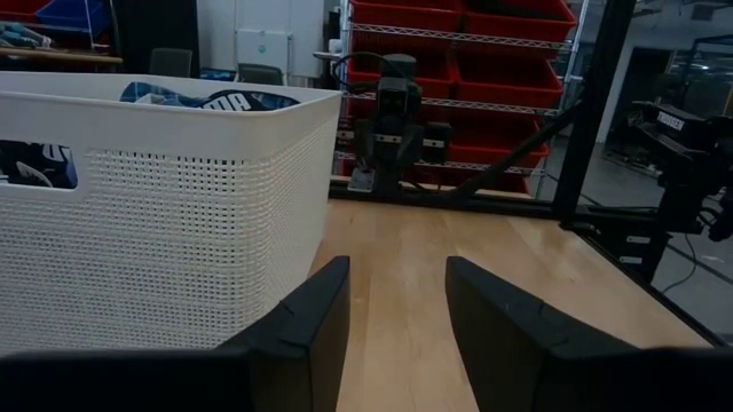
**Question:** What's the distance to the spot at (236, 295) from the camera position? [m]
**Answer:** 0.236 m

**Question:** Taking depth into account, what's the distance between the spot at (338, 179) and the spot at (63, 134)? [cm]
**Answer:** 66.7 cm

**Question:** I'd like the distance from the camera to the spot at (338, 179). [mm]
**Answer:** 853 mm

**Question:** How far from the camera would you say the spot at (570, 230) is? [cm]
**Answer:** 70.3 cm

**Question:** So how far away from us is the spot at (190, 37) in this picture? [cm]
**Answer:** 441.8 cm

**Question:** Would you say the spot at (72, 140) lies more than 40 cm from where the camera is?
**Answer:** No

